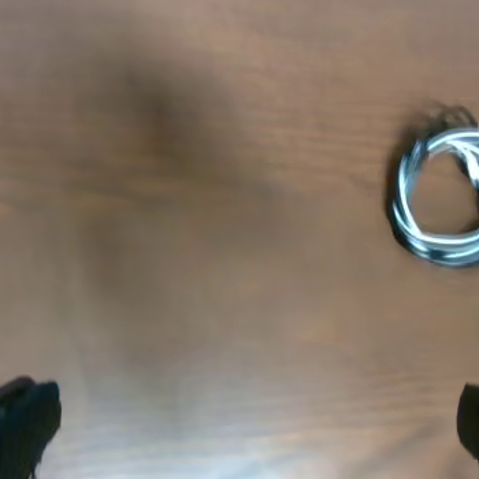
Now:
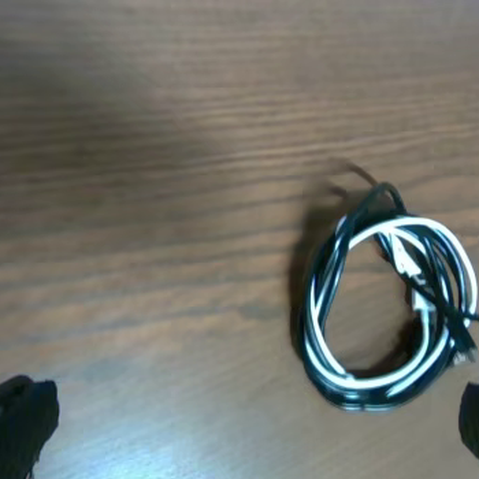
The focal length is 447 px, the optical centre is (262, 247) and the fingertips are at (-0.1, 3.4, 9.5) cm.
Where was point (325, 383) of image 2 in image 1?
[406, 234]
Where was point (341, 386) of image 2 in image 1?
[417, 238]
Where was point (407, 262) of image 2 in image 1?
[478, 172]
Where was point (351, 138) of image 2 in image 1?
[444, 87]
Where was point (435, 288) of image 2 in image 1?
out of view
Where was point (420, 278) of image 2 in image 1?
out of view
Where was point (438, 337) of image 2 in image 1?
out of view
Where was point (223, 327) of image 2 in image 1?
[338, 185]
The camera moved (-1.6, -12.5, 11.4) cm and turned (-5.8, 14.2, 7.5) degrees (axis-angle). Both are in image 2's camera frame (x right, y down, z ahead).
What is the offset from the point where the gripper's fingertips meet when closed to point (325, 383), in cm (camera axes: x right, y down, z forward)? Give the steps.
Same point in image 1: (406, 234)
Lens distortion: small
With the camera's turn undone = (406, 234) rotated by (5.8, -14.2, -7.5) degrees = (286, 179)
Disparity in y = 179 - 383 = -204 px
Pixels from centre = 179 - 247 = -68 px
Depth = (focal length * move down - pixels from centre * move ahead) / disparity = (447 * (-12.5) - (-68) * 11.4) / (-204) = (-5587.5 - (-775.2)) / (-204) = -4812.3 / (-204) = 23.6 cm
Right of the camera = (x - centre x) * depth / focal length = (325 - 262) * 23.6 / 447 = 3.3 cm
Down from the camera = (y - centre y) * depth / focal length = (383 - 247) * 23.6 / 447 = 7.2 cm
Offset = (right, down, depth) - fingertips = (3.3, 7.2, 23.6) - (-0.1, 3.4, 9.5) = (3.4, 3.8, 14.1) cm
If I closed now, would that point be between the fingertips? no
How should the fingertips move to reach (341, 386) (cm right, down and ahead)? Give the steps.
Same point in image 1: (417, 238)
Lens distortion: small
With the camera's turn undone = (417, 238) rotated by (5.8, -14.2, -7.5) degrees = (296, 182)
Disparity in y = 182 - 386 = -204 px
Pixels from centre = 182 - 247 = -65 px
Depth = (focal length * move down - pixels from centre * move ahead) / disparity = (447 * (-12.5) - (-65) * 11.4) / (-204) = (-5587.5 - (-741)) / (-204) = -4846.5 / (-204) = 23.8 cm
Right of the camera = (x - centre x) * depth / focal length = (341 - 262) * 23.8 / 447 = 4.2 cm
Down from the camera = (y - centre y) * depth / focal length = (386 - 247) * 23.8 / 447 = 7.4 cm
Offset = (right, down, depth) - fingertips = (4.2, 7.4, 23.8) - (-0.1, 3.4, 9.5) = (4.3, 4.0, 14.3) cm
If I closed now, would that point be between the fingertips? no
